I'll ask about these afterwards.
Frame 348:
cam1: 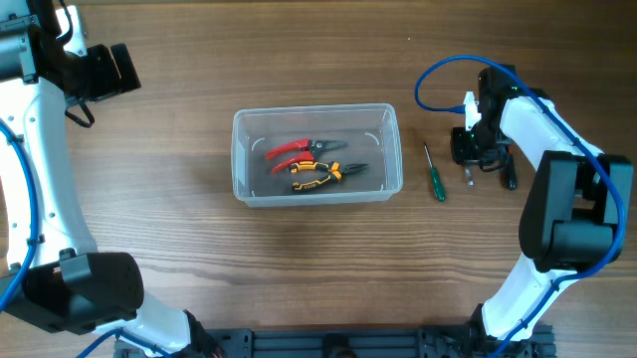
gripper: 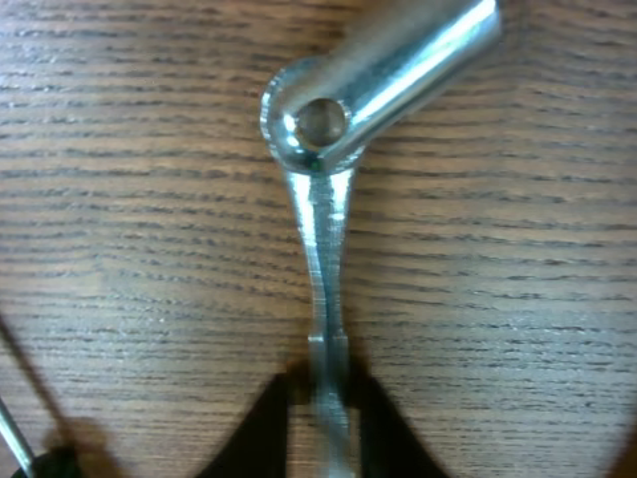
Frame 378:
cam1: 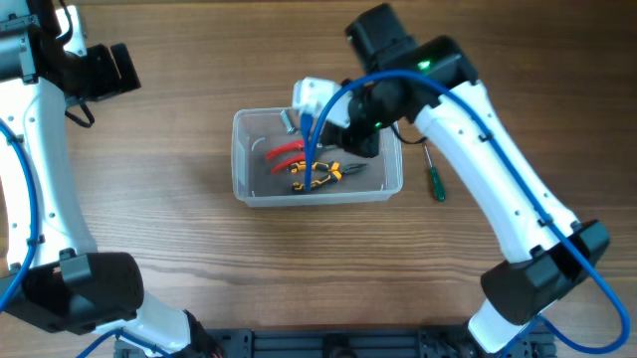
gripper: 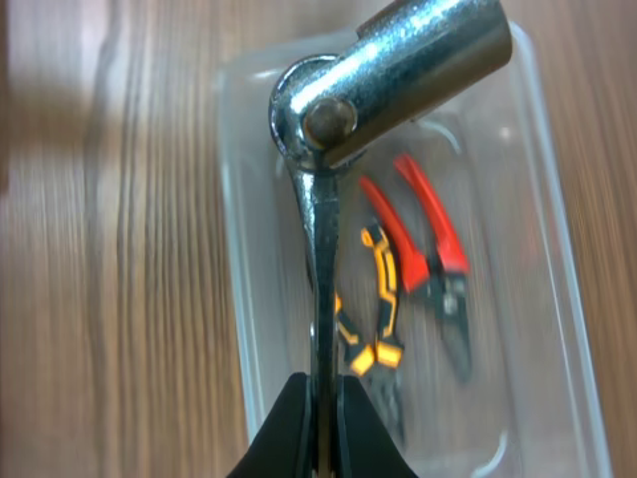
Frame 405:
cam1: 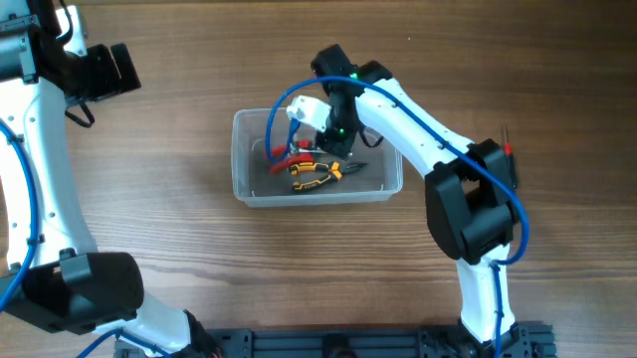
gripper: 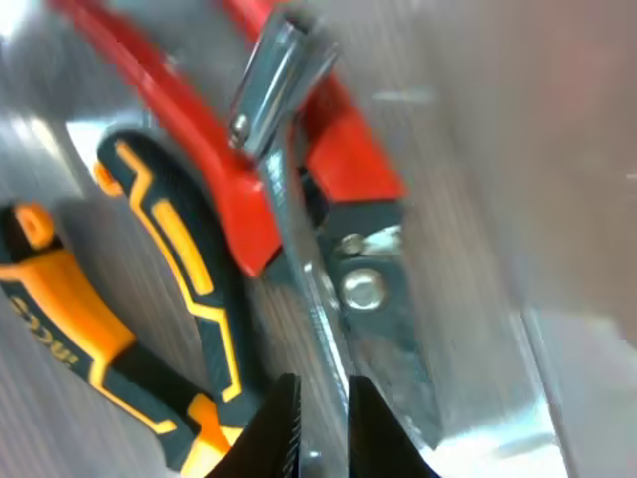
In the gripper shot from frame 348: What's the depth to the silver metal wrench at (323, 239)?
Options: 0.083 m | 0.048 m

0.083 m

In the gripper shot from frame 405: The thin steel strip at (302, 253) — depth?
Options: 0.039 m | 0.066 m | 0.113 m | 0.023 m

0.113 m

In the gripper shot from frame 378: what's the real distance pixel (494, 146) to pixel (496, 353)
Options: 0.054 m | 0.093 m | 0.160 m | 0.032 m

0.160 m

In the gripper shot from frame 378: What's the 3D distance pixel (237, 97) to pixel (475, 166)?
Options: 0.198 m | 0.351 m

0.198 m

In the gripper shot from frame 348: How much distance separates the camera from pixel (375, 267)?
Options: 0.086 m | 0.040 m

0.086 m

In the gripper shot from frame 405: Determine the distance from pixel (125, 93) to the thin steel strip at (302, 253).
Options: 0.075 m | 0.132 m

0.075 m

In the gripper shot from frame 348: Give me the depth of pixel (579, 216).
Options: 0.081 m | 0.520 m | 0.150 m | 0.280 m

0.081 m

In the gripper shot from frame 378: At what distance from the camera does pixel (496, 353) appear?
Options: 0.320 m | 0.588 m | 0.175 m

0.320 m

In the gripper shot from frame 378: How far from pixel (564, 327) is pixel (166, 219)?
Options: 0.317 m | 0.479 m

0.317 m

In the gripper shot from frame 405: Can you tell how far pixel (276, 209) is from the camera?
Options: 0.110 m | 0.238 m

0.110 m

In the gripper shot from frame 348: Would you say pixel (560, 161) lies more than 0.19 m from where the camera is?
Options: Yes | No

No

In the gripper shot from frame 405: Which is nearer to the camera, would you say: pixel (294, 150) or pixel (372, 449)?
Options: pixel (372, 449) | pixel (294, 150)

pixel (372, 449)

